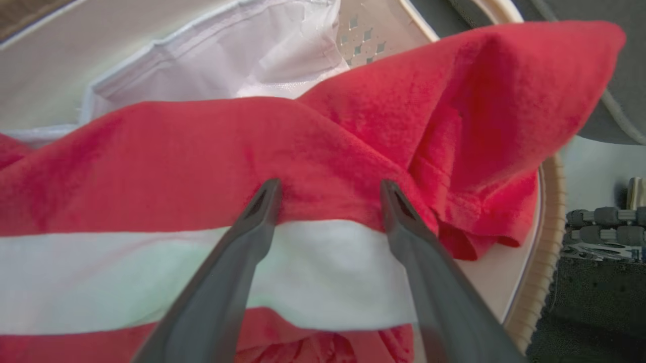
From the lens, the clothing near 202,150 is about 10.7 cm away.
The camera sees the white liner near 242,56 at a depth of 16.2 cm.
From the viewpoint of this photo, the point at 87,129 is 9.7 cm away.
In the depth comparison of the point at 254,244 and the point at 345,106, the closer one is the point at 254,244.
